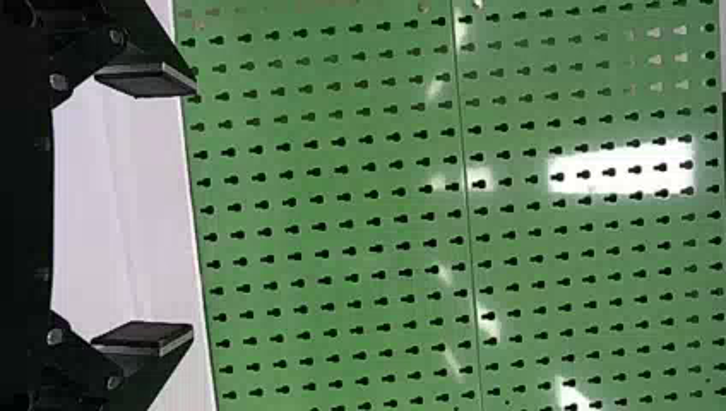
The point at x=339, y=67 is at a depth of 27.3 inches.
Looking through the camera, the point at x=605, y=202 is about 28.4 inches away.
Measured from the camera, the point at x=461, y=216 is 28.0 inches away.
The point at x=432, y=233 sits 28.1 inches from the camera.
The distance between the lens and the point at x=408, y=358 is 28.6 inches.
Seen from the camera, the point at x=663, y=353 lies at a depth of 29.2 inches.
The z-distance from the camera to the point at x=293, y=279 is 27.9 inches.
